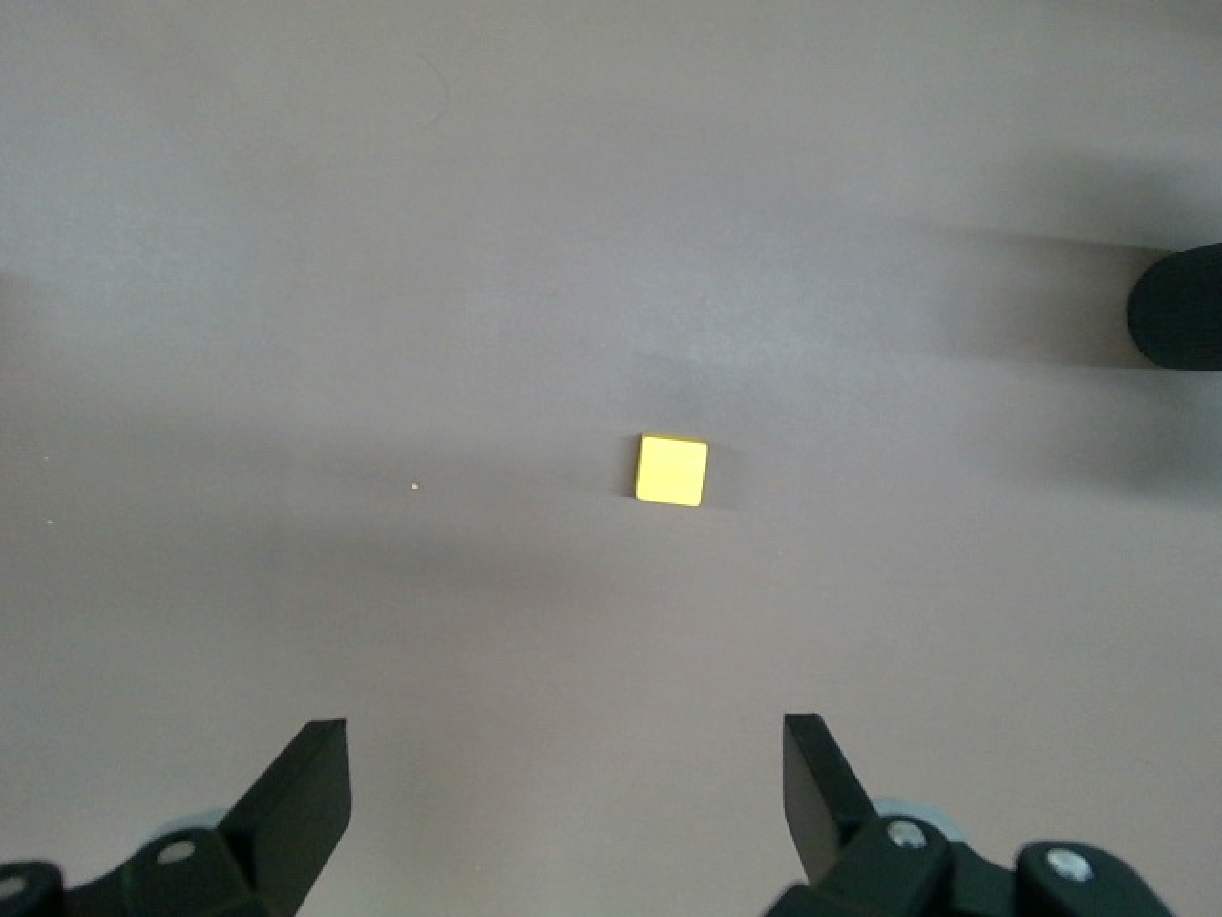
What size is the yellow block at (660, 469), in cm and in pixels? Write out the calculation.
Actual span ≈ 5.4 cm
Opposite edges: (635, 466), (705, 475)
Apparent span = √((705 − 635)² + (475 − 466)²) = 71 px
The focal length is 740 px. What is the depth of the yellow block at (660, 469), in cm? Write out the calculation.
Distance = focal length × actual span ÷ apparent span = 740 × 5.4 ÷ 71 = 56.3 cm
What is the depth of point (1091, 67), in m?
0.58
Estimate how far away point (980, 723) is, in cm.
64.0
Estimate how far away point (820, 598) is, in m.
0.63
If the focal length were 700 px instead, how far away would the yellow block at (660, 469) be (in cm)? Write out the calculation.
Distance = focal length × actual span ÷ apparent span = 700 × 5.4 ÷ 71 = 53.2 cm
